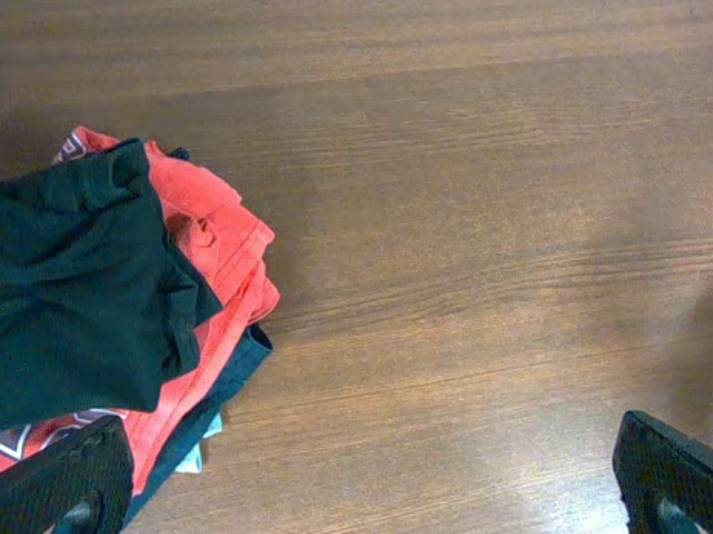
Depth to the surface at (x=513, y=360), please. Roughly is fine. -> That's 48cm.
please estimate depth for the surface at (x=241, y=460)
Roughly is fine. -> Roughly 44cm from the viewpoint.
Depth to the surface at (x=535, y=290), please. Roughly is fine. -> 50cm from the camera.
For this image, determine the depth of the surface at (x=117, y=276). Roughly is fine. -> I'd estimate 33cm.
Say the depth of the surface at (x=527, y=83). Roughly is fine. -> 56cm from the camera.
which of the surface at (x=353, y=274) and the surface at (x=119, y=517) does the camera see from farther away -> Looks like the surface at (x=353, y=274).
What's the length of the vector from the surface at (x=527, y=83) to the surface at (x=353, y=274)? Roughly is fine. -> About 30cm apart.
